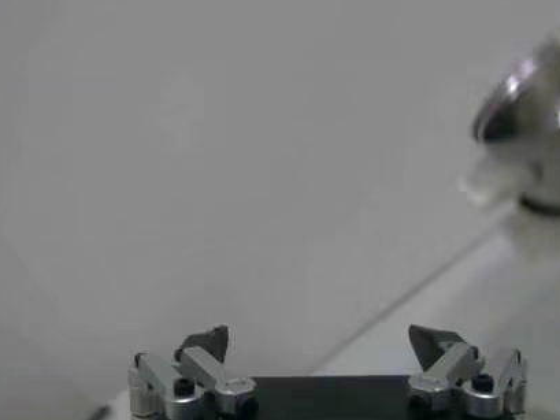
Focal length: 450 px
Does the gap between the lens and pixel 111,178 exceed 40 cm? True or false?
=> true
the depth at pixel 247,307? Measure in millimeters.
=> roughly 743 mm
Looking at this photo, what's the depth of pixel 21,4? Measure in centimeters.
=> roughly 67.2 cm
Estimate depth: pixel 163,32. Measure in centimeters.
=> roughly 66.8 cm
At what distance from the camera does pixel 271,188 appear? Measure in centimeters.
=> roughly 70.2 cm
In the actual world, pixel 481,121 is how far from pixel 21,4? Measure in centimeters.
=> roughly 65.4 cm
